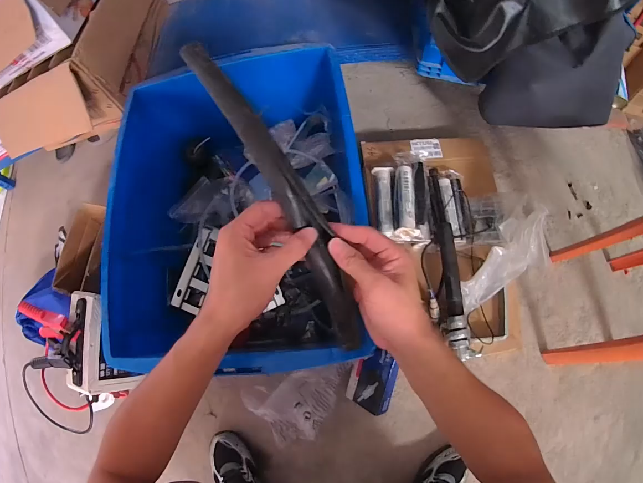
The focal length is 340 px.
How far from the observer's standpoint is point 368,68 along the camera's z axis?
919 mm

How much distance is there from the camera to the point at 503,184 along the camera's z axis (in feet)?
2.62

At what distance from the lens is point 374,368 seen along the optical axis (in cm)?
61.5

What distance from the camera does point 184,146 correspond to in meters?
0.73

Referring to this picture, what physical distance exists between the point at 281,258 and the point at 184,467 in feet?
2.21

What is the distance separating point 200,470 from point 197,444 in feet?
0.23

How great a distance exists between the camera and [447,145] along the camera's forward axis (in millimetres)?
763

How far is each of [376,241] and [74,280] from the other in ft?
2.33

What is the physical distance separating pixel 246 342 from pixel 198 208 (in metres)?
0.31

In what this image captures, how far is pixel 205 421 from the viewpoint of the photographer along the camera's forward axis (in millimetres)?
669

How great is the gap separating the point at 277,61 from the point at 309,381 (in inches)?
24.16

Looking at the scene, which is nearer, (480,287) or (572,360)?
(480,287)

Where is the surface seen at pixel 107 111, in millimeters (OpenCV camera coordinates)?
(-478, -297, 616)

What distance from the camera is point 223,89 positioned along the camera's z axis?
1.015ft

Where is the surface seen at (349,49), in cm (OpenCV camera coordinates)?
(6.6, -45.5, 71.6)

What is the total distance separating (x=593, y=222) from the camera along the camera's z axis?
75.9 cm

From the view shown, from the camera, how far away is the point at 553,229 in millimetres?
760

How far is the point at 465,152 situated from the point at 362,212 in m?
0.43

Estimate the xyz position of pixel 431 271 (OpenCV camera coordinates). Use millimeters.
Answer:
(232, 61, 699)
